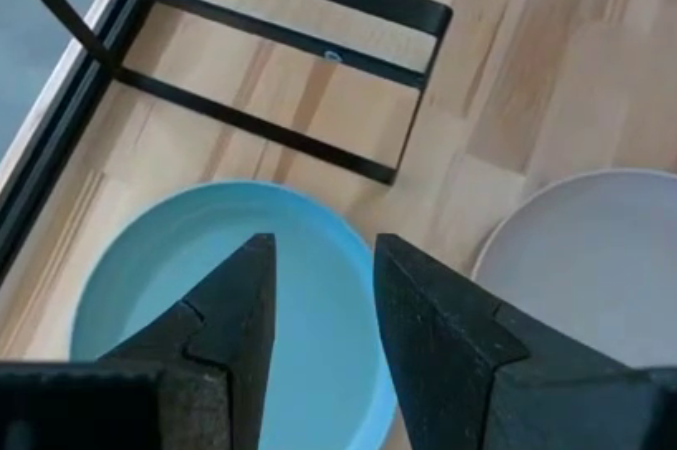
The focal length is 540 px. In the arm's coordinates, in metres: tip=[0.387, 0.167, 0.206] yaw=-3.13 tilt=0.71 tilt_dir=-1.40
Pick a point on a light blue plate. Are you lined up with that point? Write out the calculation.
Light blue plate: at (330, 399)
Where the gripper would land, going straight down: (352, 324)
Error right in the image ≈ -0.013 m
Error up in the image ≈ -0.040 m
Image right, in the arm's axes = (cos(yaw), sin(yaw)) = (cos(-3.13), sin(-3.13)) = (-1.000, -0.012)
Image up, in the arm's axes = (-sin(yaw), cos(yaw)) = (0.012, -1.000)
Move = error right × image right + error up × image up = -0.013 × (-1.000, -0.012) + (-0.040) × (0.012, -1.000) = (0.013, 0.040) m
Target = tip + move = (0.387, 0.167) + (0.013, 0.040) = (0.400, 0.207) m
Distance to move = √(0.013² + 0.040²) = 0.042 m
Lined up (within 0.02 m)? 0.042 ≥ 0.02, so no
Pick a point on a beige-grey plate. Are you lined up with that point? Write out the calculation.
Beige-grey plate: at (634, 257)
Where the gripper would land, going straight down: (352, 324)
Error right in the image ≈ 0.161 m
Error up in the image ≈ 0.035 m
Image right, in the arm's axes = (cos(yaw), sin(yaw)) = (cos(-3.13), sin(-3.13)) = (-1.000, -0.012)
Image up, in the arm's axes = (-sin(yaw), cos(yaw)) = (0.012, -1.000)
Move = error right × image right + error up × image up = 0.161 × (-1.000, -0.012) + 0.035 × (0.012, -1.000) = (-0.161, -0.037) m
Target = tip + move = (0.387, 0.167) + (-0.161, -0.037) = (0.226, 0.130) m
Distance to move = √((-0.161)² + (-0.037)²) = 0.165 m
Lined up (within 0.02 m)? 0.165 ≥ 0.02, so no
